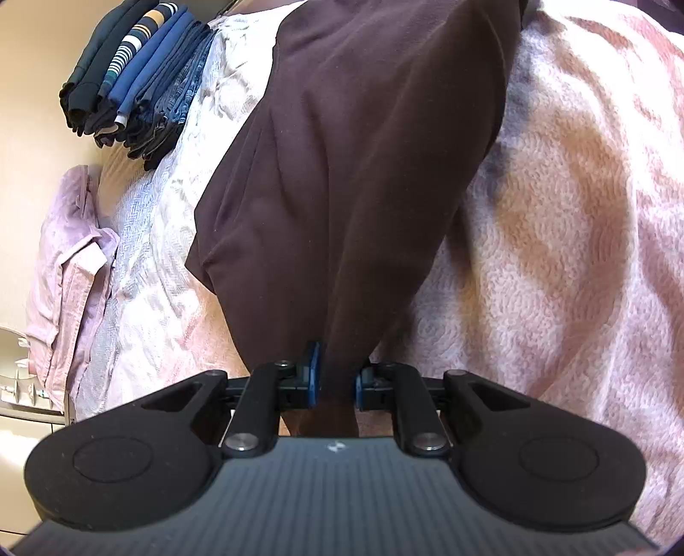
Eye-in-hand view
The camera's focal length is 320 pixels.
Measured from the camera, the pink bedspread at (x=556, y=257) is 11.8 centimeters away.
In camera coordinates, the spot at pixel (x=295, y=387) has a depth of 9.8 centimeters.
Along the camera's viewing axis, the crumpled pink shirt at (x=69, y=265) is 61.6 centimeters out.
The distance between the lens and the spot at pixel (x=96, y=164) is 82.8 centimeters.
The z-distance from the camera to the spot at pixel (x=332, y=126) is 19.0 centimeters.
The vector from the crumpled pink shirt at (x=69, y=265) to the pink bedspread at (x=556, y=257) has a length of 94.7 centimeters.
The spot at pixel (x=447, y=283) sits 15.1 centimeters from the camera.
